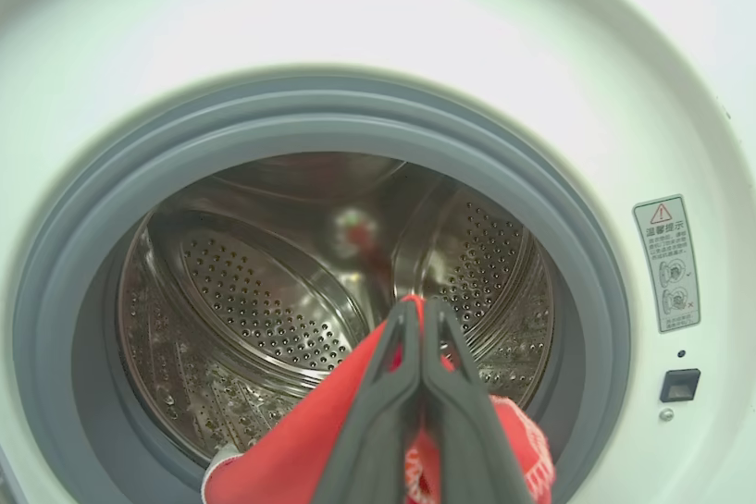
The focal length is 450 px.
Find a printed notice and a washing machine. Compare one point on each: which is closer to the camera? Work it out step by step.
Printed notice: pixel (661, 215), depth ≈ 23.5 cm
Washing machine: pixel (208, 130), depth ≈ 19.5 cm
Comparison: 19.5 < 23.5
Answer: washing machine
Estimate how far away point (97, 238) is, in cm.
20.1
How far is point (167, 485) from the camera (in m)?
0.31
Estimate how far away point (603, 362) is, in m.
0.26
